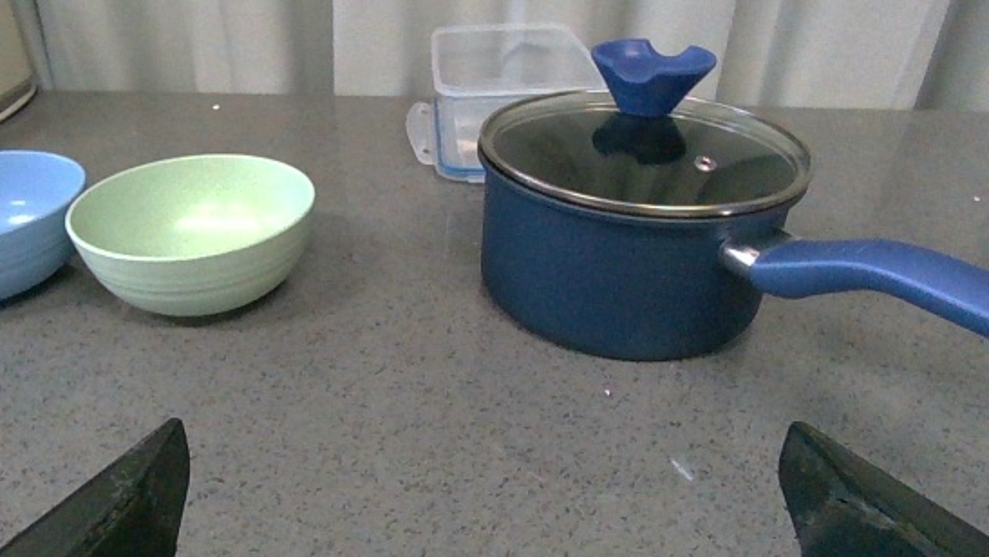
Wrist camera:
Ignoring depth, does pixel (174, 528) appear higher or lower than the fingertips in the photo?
Pixel (174, 528) is lower in the photo.
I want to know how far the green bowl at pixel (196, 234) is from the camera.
The z-distance from the camera to the green bowl is 448 mm.
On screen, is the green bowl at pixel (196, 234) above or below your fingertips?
The green bowl at pixel (196, 234) appears above the fingertips in the picture.
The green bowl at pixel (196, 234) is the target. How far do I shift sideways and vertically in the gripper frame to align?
To center the green bowl at pixel (196, 234) on the tool axis, the gripper moves 143 mm to the left and 131 mm down.
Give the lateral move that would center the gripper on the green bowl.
Measured left/right from the fingertips, the green bowl sits 143 mm to the left.
